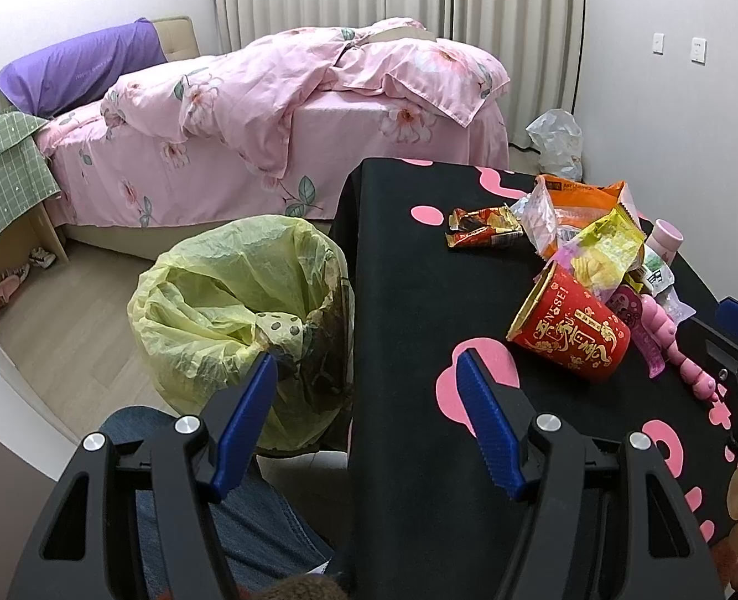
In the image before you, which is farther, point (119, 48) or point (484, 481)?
point (119, 48)

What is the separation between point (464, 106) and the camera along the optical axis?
1.573ft

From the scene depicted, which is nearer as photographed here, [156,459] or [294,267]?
[156,459]

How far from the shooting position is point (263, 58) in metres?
0.552

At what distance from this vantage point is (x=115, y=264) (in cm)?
112.9

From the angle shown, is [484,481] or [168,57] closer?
[484,481]

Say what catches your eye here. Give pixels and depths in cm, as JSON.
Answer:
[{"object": "yellow bag liner", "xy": [236, 320], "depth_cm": 32.5}, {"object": "orange bag", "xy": [579, 201], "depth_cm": 32.4}]

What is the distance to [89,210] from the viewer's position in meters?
0.980

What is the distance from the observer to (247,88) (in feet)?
1.740

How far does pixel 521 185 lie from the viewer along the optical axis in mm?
477

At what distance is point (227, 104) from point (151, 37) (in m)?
1.853

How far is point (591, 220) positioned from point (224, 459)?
39.1 centimetres

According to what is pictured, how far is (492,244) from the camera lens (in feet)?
1.086

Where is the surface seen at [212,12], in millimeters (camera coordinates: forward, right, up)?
(1793, -1281, 2311)

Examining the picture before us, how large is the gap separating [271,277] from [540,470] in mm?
349

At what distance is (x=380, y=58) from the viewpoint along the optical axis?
0.537 m

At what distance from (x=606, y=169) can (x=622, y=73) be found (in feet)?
1.713

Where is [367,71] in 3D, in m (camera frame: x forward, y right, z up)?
(0.549, -0.001, 0.438)
